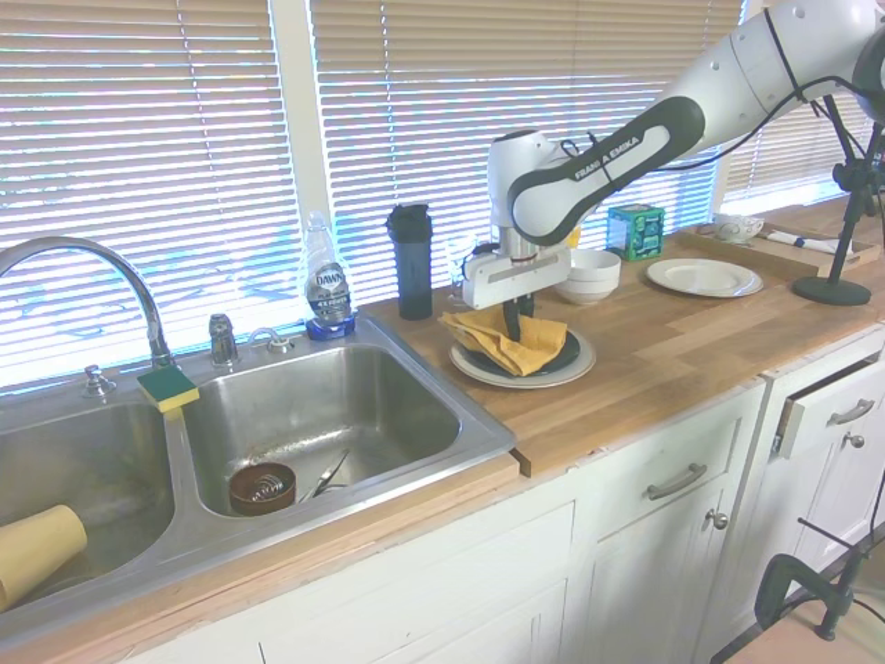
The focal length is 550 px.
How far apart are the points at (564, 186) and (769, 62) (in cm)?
23.9
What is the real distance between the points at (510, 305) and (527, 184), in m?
0.259
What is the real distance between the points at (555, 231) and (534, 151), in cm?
14.9
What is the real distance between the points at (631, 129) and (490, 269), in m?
0.300
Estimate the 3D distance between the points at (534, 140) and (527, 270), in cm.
20.7
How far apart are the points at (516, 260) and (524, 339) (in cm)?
15.9
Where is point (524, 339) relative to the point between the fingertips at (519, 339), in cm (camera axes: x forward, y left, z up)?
-0.9, -0.8, 0.0
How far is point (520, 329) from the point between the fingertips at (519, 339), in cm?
2.9
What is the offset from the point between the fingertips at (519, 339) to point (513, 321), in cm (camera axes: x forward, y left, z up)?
-3.1, 1.4, 3.1
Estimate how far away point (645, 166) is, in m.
0.636
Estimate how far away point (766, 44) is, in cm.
56.6
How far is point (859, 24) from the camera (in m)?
0.530
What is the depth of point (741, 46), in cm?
58.3
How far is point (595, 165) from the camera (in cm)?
65.7
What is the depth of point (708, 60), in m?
0.608
